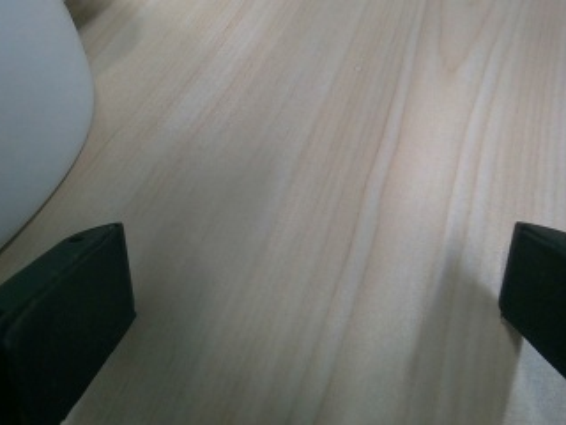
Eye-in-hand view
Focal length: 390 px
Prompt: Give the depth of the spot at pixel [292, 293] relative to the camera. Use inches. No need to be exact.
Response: Around 4 inches.

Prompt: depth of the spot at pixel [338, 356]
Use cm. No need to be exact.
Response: Roughly 9 centimeters from the viewpoint.

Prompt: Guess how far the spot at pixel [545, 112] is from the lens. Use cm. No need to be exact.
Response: 13 centimeters or so.

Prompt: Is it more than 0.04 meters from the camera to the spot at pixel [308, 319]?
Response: Yep.

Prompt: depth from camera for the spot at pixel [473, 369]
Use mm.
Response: Approximately 91 millimeters.

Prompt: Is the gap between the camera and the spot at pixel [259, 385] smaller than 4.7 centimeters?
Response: Nope.

